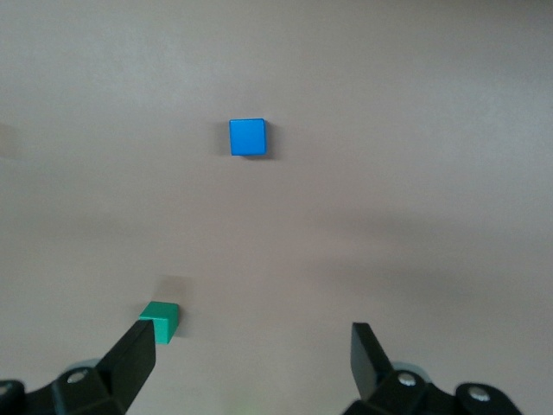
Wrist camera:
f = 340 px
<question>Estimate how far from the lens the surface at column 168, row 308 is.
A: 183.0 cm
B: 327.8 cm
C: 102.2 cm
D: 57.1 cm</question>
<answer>D</answer>
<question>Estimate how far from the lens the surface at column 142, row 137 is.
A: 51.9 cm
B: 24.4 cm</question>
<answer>A</answer>
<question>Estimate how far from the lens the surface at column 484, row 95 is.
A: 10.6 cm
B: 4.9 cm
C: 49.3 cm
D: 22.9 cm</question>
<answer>C</answer>
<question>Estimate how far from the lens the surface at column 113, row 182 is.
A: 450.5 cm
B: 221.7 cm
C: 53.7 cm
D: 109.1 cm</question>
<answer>C</answer>
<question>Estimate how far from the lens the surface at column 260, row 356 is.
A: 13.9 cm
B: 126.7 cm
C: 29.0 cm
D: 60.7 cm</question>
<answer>D</answer>
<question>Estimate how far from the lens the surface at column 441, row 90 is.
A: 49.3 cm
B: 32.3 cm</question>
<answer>A</answer>
